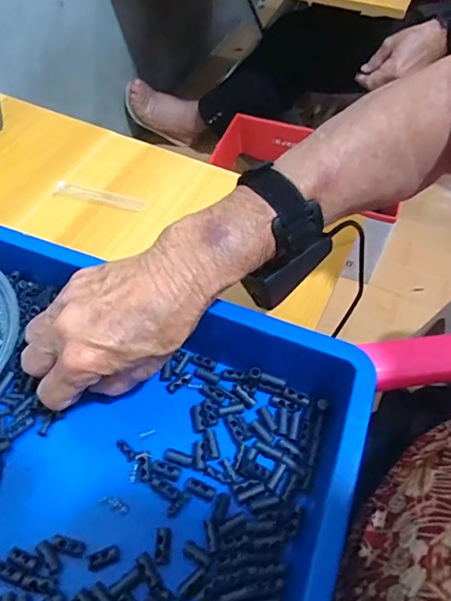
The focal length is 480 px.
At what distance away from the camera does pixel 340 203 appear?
30.9 cm

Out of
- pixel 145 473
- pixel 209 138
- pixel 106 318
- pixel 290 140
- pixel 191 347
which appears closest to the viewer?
pixel 106 318

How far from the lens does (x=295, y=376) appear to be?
35.4cm

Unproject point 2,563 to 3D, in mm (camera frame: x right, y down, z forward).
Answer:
(-133, 153, 303)

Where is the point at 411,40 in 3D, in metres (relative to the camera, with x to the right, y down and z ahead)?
(0.285, -0.400, 0.704)

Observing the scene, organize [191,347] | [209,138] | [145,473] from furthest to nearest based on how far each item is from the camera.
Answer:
1. [209,138]
2. [191,347]
3. [145,473]

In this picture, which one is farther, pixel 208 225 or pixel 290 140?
pixel 290 140

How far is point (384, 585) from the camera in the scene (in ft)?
1.022

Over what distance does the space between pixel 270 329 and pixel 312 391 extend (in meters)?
0.058

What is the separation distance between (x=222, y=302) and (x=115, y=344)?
3.33 inches

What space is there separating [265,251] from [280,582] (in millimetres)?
189

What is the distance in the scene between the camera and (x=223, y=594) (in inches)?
11.65

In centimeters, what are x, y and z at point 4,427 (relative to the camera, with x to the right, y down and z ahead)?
(-15.6, 8.6, 34.7)

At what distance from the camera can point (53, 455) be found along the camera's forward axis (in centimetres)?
34.0

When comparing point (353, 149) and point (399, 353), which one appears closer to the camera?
point (353, 149)

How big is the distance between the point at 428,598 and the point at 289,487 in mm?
90

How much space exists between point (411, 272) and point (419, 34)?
0.508 meters

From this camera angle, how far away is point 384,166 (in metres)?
0.301

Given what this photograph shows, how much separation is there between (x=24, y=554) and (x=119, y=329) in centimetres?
14.6

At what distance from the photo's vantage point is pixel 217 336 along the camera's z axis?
1.169ft

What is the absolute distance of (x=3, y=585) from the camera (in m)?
0.297

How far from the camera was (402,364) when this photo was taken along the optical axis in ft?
1.297

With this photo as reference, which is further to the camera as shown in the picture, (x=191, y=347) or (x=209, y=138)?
(x=209, y=138)
